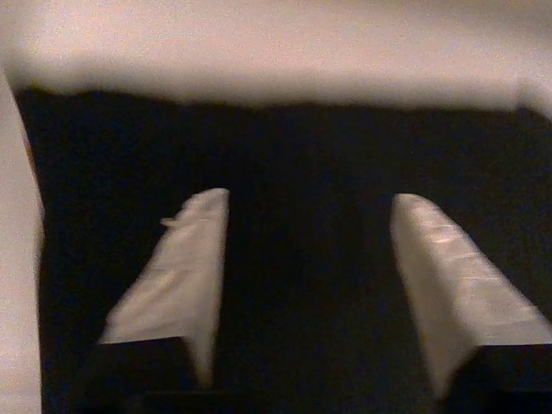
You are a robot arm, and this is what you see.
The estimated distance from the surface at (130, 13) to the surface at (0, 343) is 334 mm.
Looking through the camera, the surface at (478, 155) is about 416 mm away.
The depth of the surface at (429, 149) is 405 mm.
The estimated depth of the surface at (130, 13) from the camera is 422 mm.
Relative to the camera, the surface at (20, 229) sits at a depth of 302 mm.
